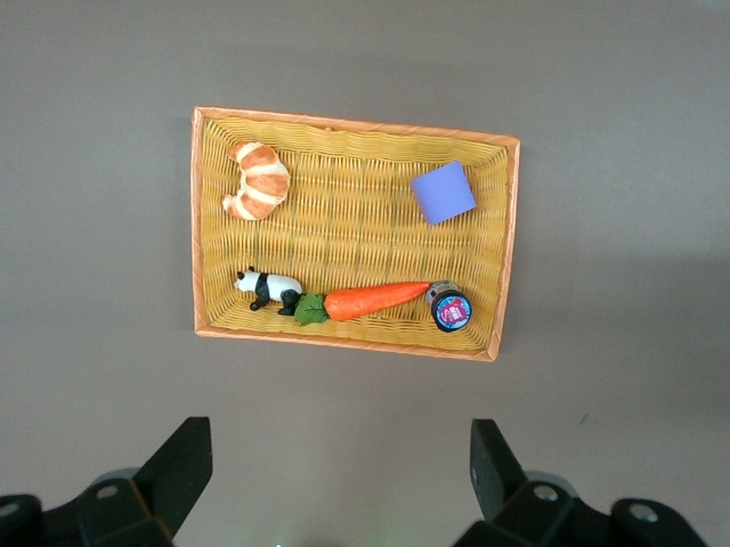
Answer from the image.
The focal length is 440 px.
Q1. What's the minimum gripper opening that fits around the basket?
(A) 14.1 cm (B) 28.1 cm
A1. B

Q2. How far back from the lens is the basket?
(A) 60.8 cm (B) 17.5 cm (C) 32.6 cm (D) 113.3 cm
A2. A

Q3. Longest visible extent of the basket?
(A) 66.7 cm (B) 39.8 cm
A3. B

